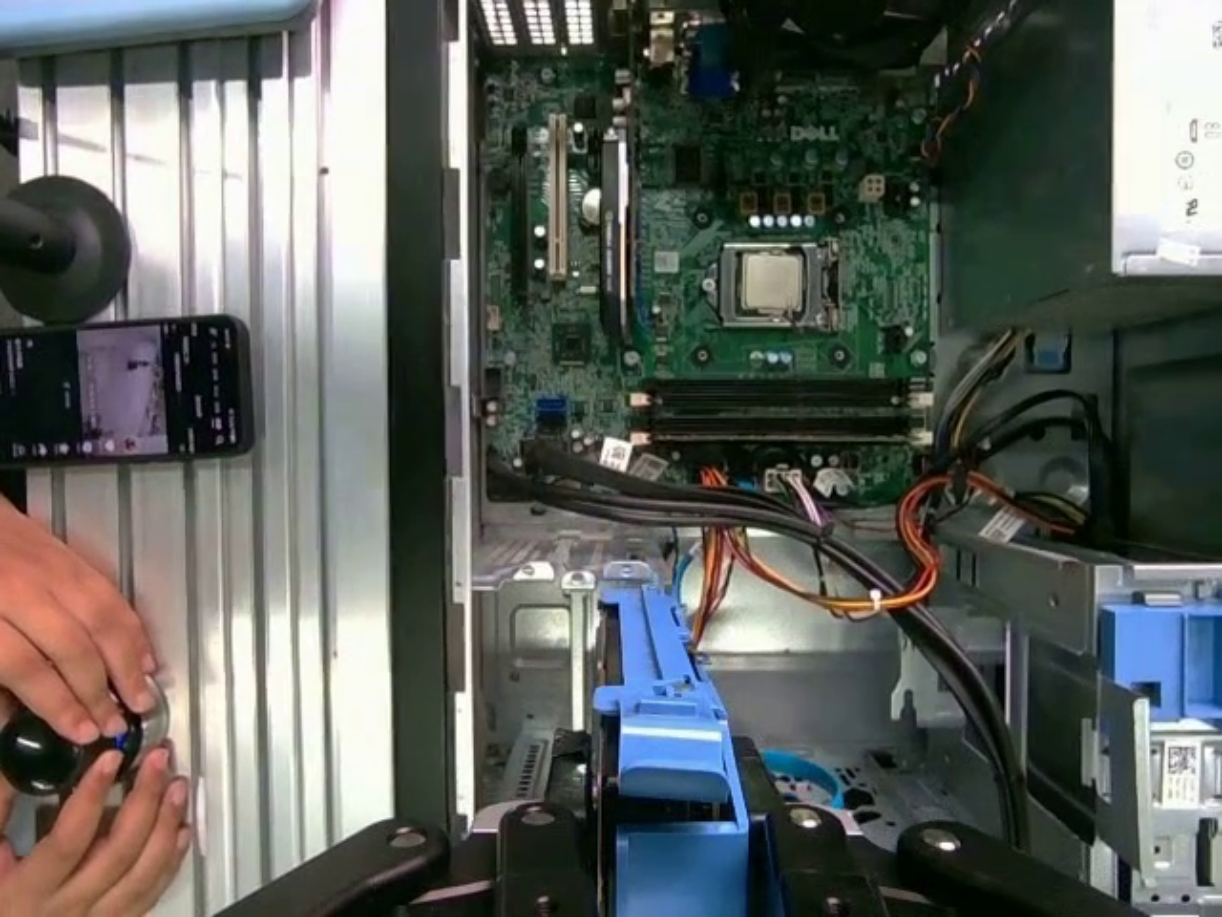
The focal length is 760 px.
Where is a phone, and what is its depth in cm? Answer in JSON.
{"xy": [155, 390], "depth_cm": 41.9}
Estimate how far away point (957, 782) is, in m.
0.385
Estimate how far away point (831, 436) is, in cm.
40.2
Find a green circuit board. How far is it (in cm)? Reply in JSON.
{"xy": [760, 170], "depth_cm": 40.7}
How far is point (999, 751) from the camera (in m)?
0.300
